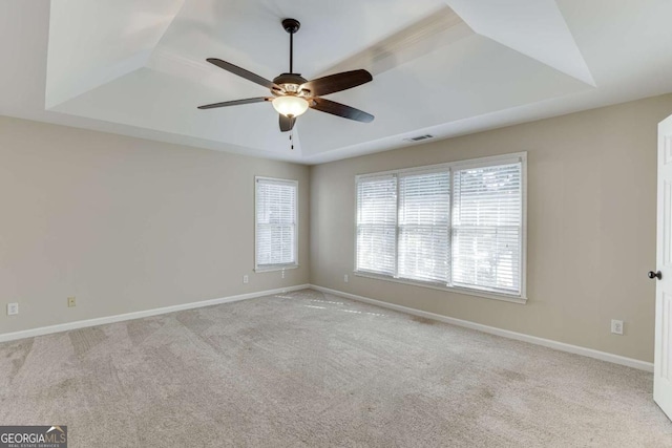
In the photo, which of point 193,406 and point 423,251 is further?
point 423,251

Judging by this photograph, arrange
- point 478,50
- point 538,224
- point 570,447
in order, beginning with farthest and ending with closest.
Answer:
point 538,224, point 478,50, point 570,447

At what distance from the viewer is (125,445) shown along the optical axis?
192 centimetres

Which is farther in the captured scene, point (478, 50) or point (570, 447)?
point (478, 50)

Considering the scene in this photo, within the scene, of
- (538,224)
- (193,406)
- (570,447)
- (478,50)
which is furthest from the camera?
(538,224)

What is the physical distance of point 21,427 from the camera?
2.08 m

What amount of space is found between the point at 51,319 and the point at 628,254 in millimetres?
6337

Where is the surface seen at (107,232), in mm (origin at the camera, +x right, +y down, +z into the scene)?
(-3024, 111, 4199)

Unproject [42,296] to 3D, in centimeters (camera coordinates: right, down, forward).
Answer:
(-349, 86, 377)

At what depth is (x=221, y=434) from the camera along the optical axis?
2.03m

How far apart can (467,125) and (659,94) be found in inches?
64.9

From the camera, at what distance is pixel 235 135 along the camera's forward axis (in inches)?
181

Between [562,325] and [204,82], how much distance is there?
15.7ft

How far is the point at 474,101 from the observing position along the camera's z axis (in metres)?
3.30

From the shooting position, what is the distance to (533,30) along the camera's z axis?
226 cm

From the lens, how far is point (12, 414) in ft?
7.15

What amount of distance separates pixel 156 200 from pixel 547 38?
4.82 meters

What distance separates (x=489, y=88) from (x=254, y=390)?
3.48 meters

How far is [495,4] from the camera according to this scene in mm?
2131

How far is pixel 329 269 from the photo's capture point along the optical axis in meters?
6.07

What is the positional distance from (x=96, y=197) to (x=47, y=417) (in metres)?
2.79

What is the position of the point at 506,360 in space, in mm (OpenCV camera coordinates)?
(1699, 1359, 3158)

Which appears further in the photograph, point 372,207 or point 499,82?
point 372,207
